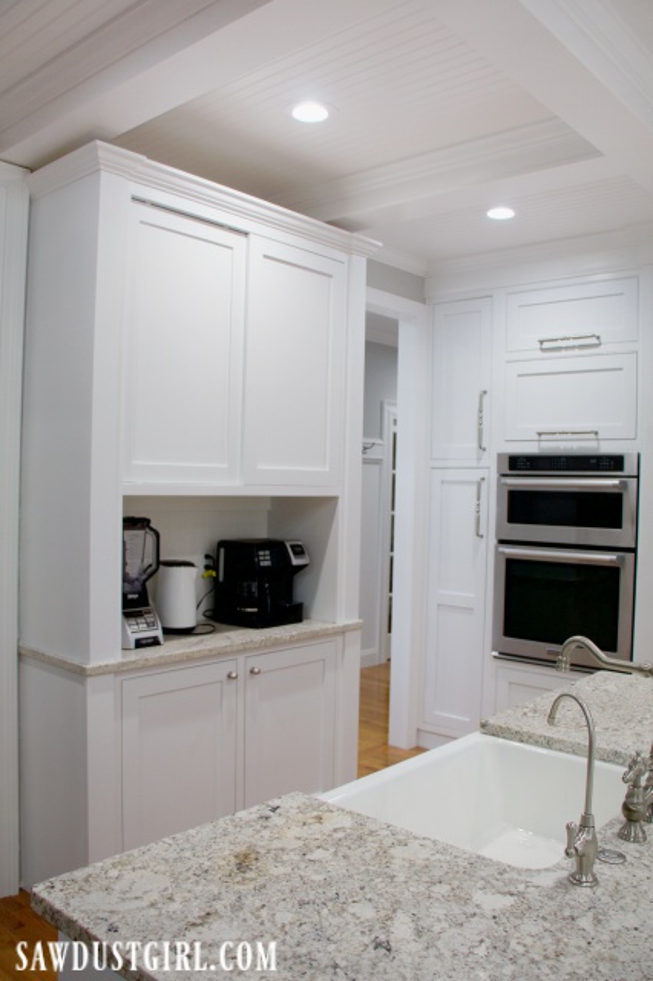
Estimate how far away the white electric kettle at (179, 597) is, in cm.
285.7
